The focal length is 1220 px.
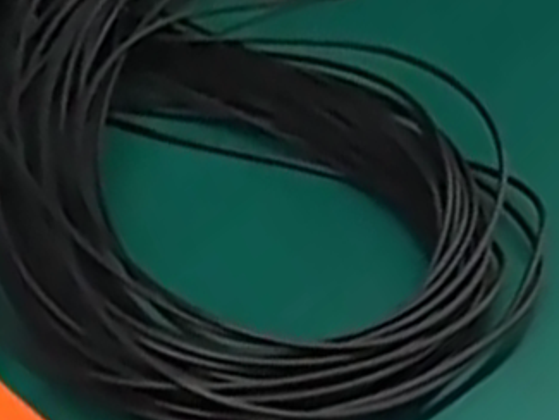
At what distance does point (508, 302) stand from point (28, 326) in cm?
20.6

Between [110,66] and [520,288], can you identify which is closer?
[520,288]

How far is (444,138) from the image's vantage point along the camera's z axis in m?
0.59

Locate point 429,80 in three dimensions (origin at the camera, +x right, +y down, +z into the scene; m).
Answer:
(0.076, -0.066, 0.617)

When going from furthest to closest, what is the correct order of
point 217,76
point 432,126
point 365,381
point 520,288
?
point 217,76, point 432,126, point 520,288, point 365,381

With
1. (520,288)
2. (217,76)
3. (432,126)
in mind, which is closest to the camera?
(520,288)

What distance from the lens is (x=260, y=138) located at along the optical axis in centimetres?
62.3

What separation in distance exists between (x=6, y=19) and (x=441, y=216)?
0.888ft

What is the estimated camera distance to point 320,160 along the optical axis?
23.88 inches

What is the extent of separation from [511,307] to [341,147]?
0.410 feet

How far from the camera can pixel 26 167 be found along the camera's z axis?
554mm

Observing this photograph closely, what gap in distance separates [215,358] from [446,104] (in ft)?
0.65

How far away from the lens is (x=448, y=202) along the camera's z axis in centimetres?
55.5

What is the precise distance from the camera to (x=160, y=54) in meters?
0.68

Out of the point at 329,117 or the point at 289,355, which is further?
the point at 329,117

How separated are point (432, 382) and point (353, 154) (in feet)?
0.48

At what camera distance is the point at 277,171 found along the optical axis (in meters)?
0.62

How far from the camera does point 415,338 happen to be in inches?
19.13

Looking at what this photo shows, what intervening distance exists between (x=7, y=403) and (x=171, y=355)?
4.53 inches

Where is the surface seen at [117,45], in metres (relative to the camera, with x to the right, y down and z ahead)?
(-0.086, -0.088, 0.669)

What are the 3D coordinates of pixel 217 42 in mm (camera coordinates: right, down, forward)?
(-33, -90, 668)

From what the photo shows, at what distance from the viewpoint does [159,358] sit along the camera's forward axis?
0.48 m

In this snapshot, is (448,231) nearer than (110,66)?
Yes
